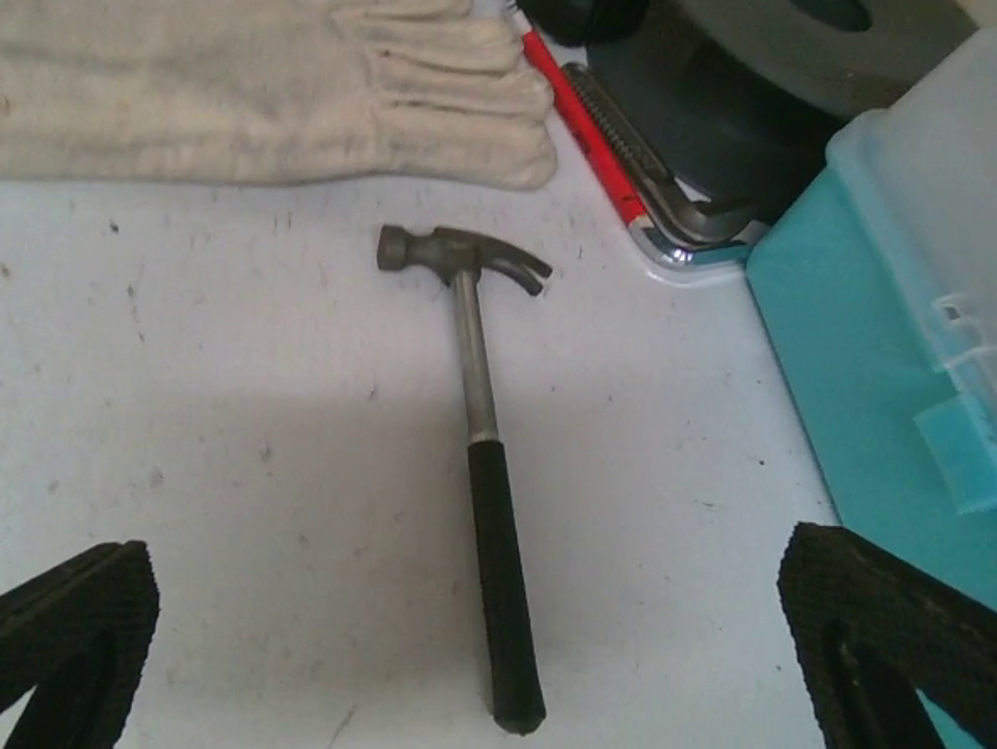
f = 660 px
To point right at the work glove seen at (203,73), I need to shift 10.0 centimetres left and 5.1 centimetres up.
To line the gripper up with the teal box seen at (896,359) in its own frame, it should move 14.5 centimetres right and 3.0 centimetres down.
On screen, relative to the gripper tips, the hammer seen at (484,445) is higher.
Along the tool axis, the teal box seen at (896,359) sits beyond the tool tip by 12.2 centimetres.
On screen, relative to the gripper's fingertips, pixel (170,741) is lower.
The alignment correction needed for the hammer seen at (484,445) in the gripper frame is 0.8 centimetres right and 5.1 centimetres down.
